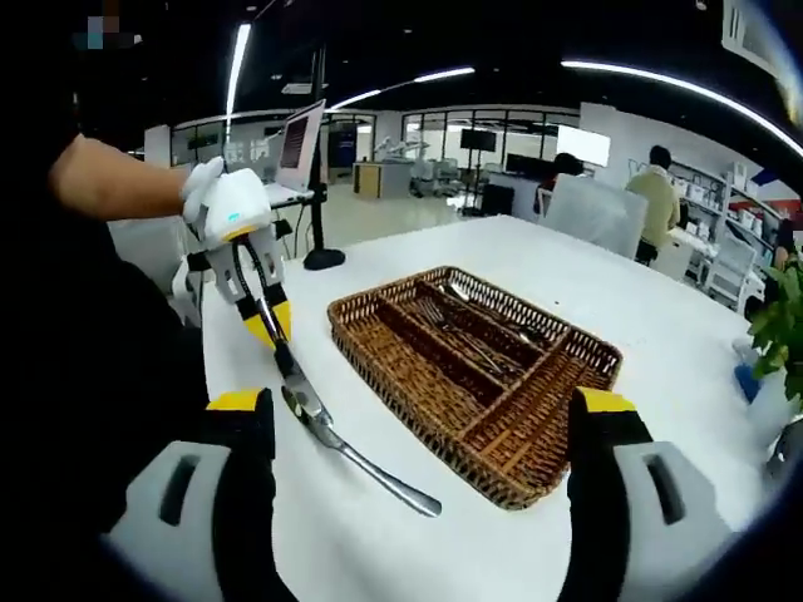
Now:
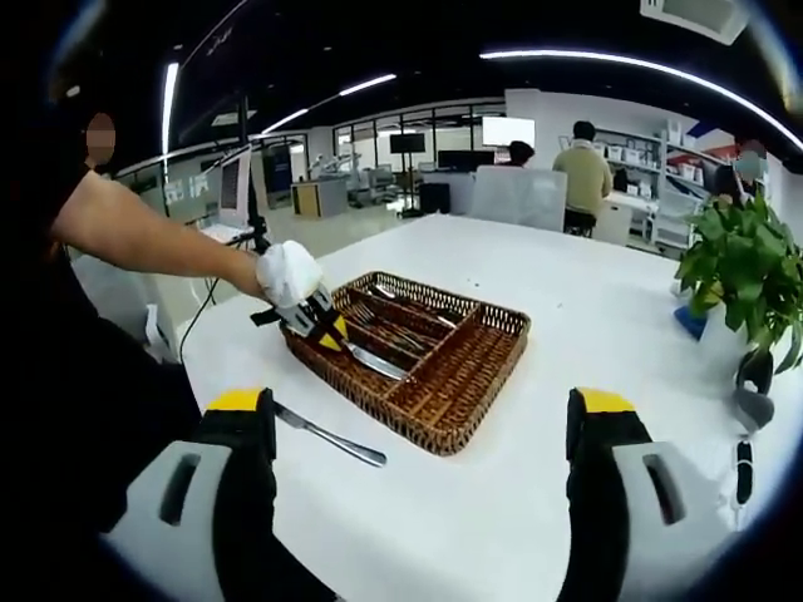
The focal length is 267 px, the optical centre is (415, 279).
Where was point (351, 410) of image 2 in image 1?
[407, 439]
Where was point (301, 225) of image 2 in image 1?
[358, 203]
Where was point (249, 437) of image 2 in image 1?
on the gripper
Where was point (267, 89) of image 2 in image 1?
[341, 64]
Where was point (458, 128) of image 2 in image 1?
[529, 134]
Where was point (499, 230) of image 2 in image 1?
[574, 245]
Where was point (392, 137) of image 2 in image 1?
[463, 131]
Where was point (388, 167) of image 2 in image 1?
[454, 162]
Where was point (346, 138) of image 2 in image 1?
[416, 126]
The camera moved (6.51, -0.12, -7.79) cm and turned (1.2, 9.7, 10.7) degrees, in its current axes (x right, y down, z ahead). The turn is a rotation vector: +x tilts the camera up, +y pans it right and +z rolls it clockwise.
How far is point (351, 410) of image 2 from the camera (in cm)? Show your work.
Match in image 1: (407, 439)
Lens distortion: too large to triangulate
Depth by eye ≈ 31.4 cm
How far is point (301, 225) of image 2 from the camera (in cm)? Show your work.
Match in image 1: (358, 203)
Lens distortion: too large to triangulate
Depth by eye ≈ 482.0 cm
